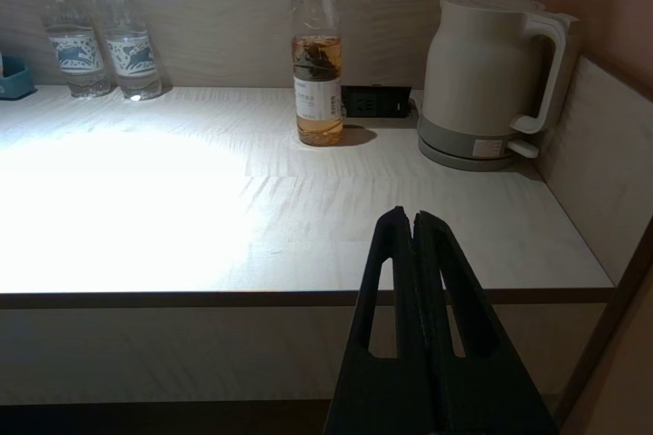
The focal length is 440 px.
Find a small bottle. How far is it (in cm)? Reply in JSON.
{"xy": [126, 32], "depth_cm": 65.7}
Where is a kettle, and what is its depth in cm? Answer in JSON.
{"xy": [485, 56], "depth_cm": 47.9}
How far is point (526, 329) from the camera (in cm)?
43.8
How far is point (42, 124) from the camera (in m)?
0.63
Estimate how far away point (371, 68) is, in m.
0.76
